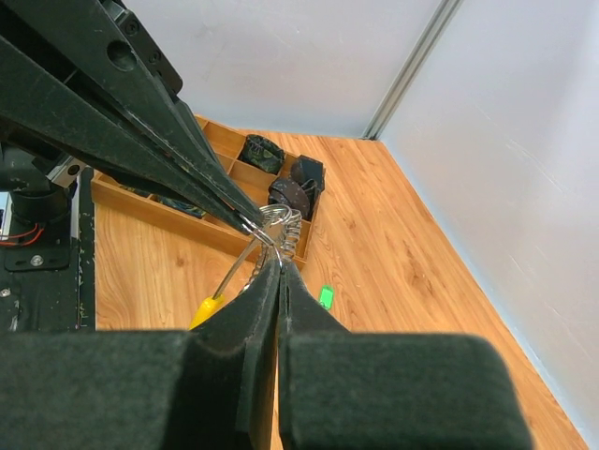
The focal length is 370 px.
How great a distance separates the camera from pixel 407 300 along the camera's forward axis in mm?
662

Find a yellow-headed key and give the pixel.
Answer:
(207, 309)

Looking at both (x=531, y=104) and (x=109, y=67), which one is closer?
(x=109, y=67)

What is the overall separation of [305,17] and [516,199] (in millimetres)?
554

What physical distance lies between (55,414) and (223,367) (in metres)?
0.019

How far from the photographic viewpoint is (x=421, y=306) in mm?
665

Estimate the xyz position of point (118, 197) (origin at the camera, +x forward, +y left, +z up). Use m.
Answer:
(0.549, 0.270, 0.038)

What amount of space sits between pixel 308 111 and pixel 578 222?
0.616 metres

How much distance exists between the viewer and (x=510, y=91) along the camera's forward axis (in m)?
0.702

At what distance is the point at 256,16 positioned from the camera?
0.707m

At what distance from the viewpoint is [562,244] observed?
2.067ft

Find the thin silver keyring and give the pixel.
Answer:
(279, 254)

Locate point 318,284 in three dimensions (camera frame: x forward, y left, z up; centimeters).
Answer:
(61.7, -3.7, -10.4)

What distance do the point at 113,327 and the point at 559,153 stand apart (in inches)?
29.79

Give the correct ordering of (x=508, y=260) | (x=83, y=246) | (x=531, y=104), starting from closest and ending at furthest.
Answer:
1. (x=83, y=246)
2. (x=531, y=104)
3. (x=508, y=260)

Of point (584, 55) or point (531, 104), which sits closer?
point (584, 55)

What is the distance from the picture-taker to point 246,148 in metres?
0.684

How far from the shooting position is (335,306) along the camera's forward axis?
599 mm

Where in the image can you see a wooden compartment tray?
(161, 202)

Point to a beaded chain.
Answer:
(294, 236)

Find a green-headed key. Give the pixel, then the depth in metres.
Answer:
(326,297), 0.600 metres

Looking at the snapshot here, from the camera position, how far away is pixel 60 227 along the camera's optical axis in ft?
1.671
